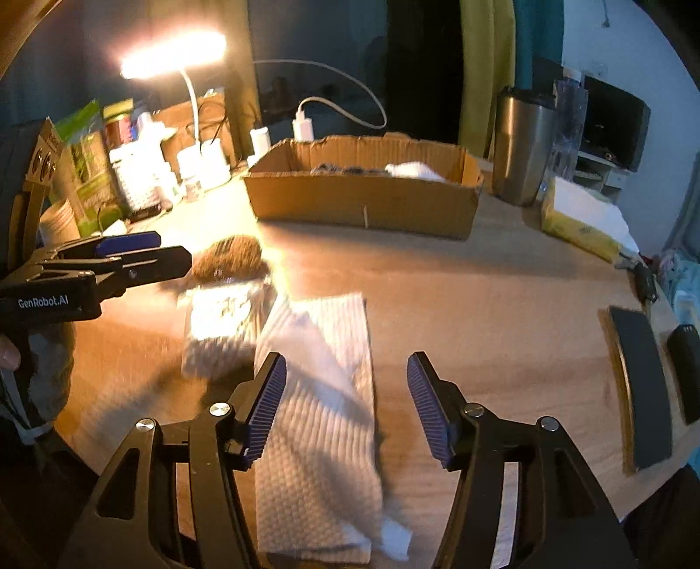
From where the picture was taken, the open cardboard box at (362,205) is about 265 mm away.
In the depth comparison of the white embossed paper towel at (323,420) and the swab bag at (223,328), the closer one is the white embossed paper towel.
In this photo, of the spot at (150,335) and the steel tumbler at (520,148), the one closer to the camera is the spot at (150,335).
The brown pouch at (231,260) sits 229 mm from the camera.
The swab bag at (223,328) and the white embossed paper towel at (323,420) sit about 91 mm from each other.
The segment joining the steel tumbler at (520,148) and the brown pouch at (231,260) has a length of 362 mm.
